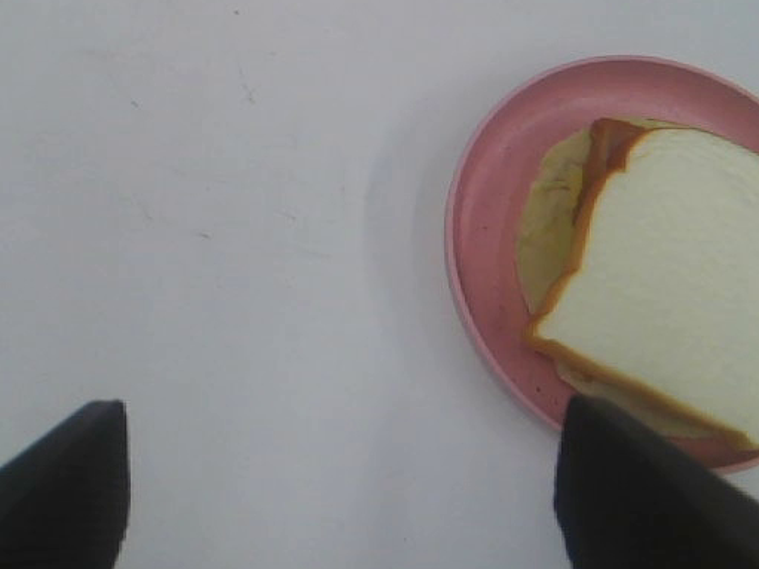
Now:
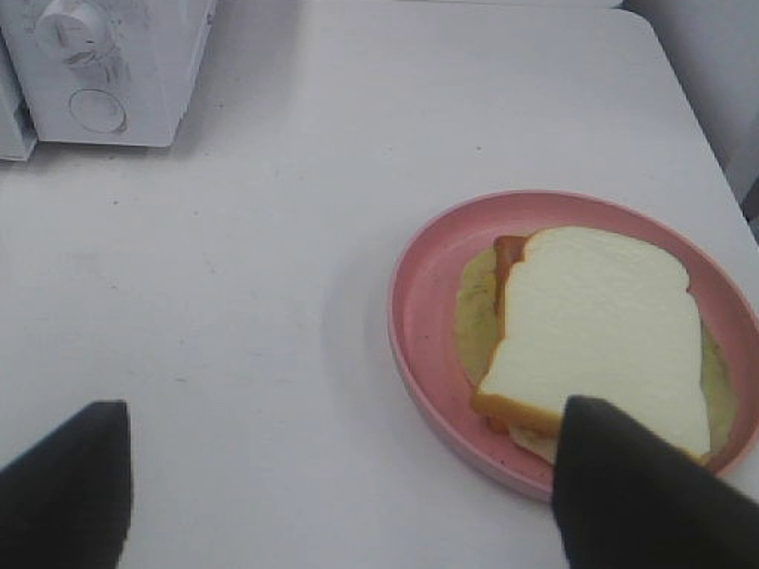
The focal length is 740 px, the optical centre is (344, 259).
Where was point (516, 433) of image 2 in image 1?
[562, 369]
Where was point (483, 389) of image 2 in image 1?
[540, 332]
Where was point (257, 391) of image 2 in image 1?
[286, 264]
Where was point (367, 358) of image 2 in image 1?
[413, 242]
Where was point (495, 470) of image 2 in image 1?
[530, 410]
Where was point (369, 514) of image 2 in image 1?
[387, 423]
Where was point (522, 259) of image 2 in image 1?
[622, 167]
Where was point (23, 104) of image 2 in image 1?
out of view
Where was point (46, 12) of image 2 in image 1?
out of view
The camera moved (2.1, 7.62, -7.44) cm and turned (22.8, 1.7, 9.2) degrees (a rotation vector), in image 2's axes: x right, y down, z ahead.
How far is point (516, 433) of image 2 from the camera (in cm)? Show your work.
Match in image 1: (562, 369)
Lens distortion: small
Corrected for the turn = (562, 369) rotated by (-22.8, -1.7, -9.2) degrees = (610, 661)
Disparity in y = 661 − 433 = 228 px
Pixels from centre = 661 − 259 = 402 px
Depth = (focal length × move down − pixels from centre × move ahead) ÷ disparity = (740 × 7.62 − 402 × (-7.44)) ÷ 228 = (5638.8 − (-2990.88)) ÷ 228 = 8629.68 ÷ 228 = 37.8 cm
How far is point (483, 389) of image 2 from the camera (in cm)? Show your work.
Match in image 1: (540, 332)
Lens distortion: small
Corrected for the turn = (540, 332) rotated by (-22.8, -1.7, -9.2) degrees = (574, 619)
Disparity in y = 619 − 389 = 230 px
Pixels from centre = 619 − 259 = 360 px
Depth = (focal length × move down − pixels from centre × move ahead) ÷ disparity = (740 × 7.62 − 360 × (-7.44)) ÷ 230 = (5638.8 − (-2678.4)) ÷ 230 = 8317.2 ÷ 230 = 36.2 cm
